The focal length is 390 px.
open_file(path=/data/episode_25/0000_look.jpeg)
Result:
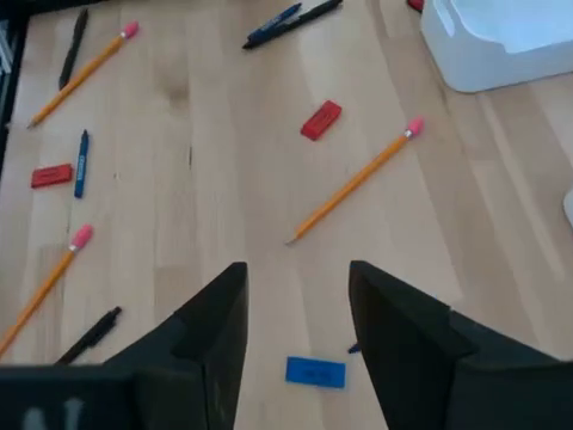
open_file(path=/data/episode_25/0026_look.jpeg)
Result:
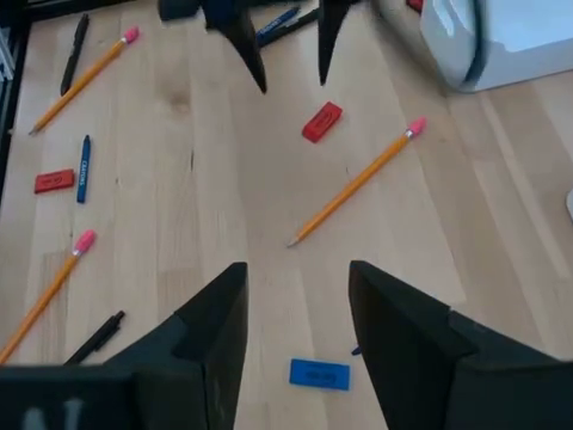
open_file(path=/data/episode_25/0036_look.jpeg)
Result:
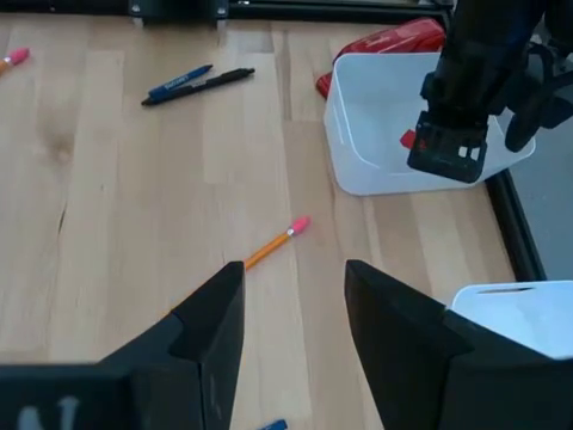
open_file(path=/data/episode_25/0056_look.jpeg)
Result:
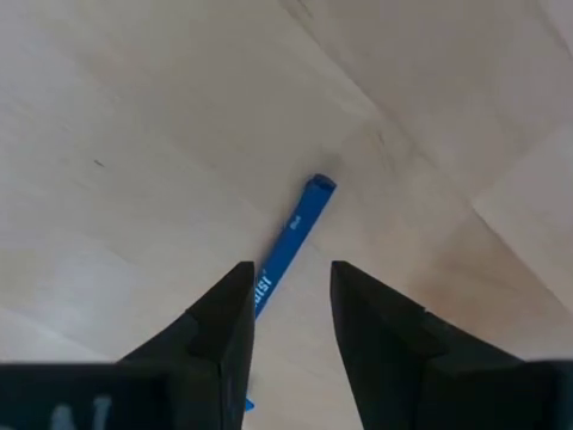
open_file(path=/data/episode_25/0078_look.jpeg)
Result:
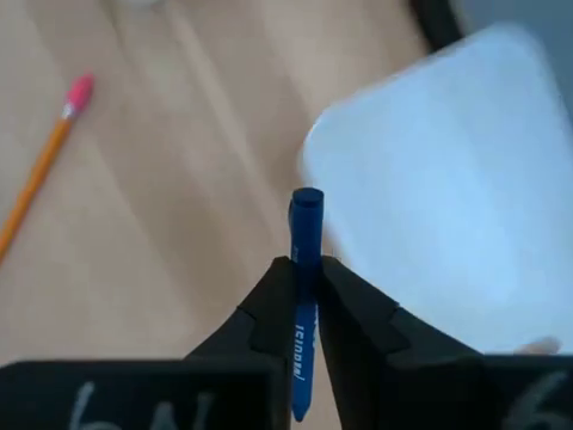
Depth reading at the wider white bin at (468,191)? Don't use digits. two hundred ninety-four millimetres
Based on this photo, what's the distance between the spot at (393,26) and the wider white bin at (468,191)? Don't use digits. one hundred thirty-two millimetres
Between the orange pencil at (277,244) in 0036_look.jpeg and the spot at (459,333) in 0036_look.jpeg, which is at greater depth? the orange pencil at (277,244) in 0036_look.jpeg
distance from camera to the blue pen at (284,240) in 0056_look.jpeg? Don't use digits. one hundred thirty millimetres
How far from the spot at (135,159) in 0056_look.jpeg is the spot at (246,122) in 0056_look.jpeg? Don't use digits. thirty-six millimetres
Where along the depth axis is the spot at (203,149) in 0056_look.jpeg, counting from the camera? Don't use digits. one hundred seventeen millimetres
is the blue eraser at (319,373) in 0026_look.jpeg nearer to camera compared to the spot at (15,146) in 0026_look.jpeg yes
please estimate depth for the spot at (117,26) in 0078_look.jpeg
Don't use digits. two hundred fifty-four millimetres
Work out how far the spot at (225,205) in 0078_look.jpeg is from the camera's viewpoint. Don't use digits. two hundred seventy-four millimetres
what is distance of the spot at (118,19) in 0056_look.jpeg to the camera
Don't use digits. ninety-nine millimetres
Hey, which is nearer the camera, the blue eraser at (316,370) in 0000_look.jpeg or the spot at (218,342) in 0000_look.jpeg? the spot at (218,342) in 0000_look.jpeg
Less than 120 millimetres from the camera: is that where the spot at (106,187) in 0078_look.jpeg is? no
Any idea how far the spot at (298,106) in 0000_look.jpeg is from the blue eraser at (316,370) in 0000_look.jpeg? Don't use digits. two hundred eighty-two millimetres
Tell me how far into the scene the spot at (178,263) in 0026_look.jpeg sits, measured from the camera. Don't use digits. three hundred eighty-five millimetres
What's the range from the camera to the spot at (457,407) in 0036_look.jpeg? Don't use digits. sixty-two millimetres
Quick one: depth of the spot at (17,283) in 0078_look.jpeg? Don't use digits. two hundred fifty-seven millimetres
